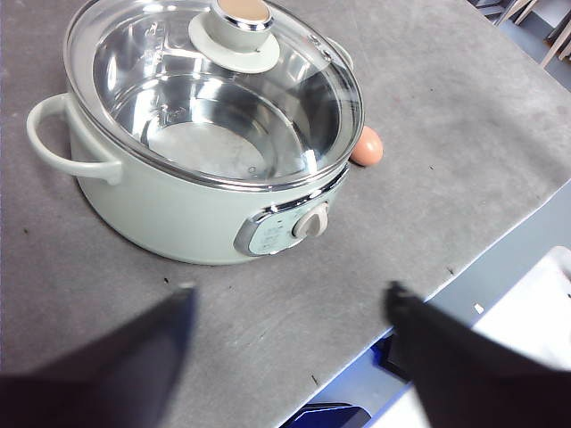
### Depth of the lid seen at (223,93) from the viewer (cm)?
44.3cm

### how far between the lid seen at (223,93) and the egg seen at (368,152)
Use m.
0.192m

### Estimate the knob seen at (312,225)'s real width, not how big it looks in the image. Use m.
0.033m

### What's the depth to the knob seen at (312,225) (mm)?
339mm

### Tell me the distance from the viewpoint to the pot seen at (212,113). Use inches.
18.0in

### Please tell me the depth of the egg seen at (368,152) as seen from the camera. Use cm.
51.3cm

